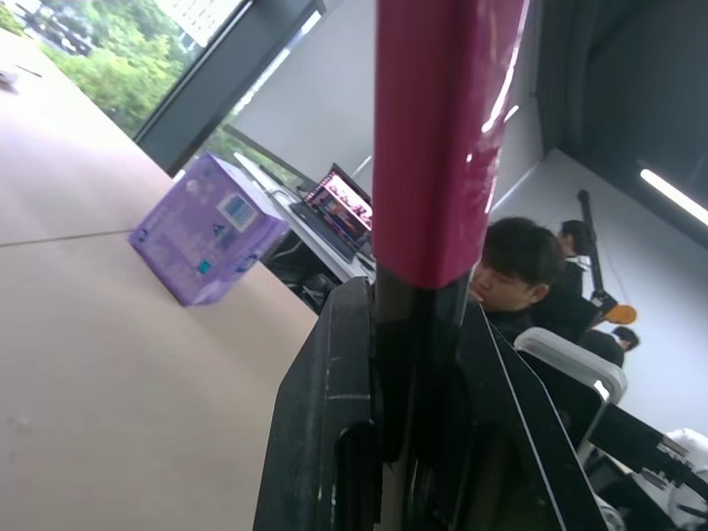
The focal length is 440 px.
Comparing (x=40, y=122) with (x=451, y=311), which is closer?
(x=451, y=311)

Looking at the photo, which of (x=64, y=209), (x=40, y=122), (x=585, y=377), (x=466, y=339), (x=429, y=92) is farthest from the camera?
(x=40, y=122)

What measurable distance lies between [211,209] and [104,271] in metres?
0.102

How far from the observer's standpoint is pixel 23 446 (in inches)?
7.58

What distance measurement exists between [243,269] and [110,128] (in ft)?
1.179

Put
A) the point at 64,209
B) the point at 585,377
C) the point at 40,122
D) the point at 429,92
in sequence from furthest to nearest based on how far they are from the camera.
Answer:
the point at 40,122 > the point at 64,209 > the point at 585,377 > the point at 429,92

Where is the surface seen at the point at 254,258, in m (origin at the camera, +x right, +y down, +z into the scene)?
(-0.095, -0.008, 0.421)

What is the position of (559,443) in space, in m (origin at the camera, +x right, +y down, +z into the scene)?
(0.028, 0.024, 0.059)

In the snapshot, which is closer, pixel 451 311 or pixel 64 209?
pixel 451 311

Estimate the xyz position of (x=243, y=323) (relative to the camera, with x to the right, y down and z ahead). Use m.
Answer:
(-0.113, 0.059, 0.453)

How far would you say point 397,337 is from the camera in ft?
0.204

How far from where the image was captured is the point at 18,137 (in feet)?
1.328

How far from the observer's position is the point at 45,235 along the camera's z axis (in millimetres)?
325

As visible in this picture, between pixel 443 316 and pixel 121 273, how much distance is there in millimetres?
363

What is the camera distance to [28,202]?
1.112 feet

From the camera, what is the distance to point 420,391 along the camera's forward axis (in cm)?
6.5

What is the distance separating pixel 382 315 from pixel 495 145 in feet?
0.089

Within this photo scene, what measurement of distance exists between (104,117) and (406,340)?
71.5cm

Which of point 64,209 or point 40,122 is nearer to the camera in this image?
point 64,209

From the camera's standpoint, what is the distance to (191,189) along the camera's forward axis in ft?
1.315

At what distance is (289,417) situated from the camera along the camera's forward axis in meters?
0.062

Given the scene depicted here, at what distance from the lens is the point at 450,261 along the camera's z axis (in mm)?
57

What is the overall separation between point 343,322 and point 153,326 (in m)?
0.306
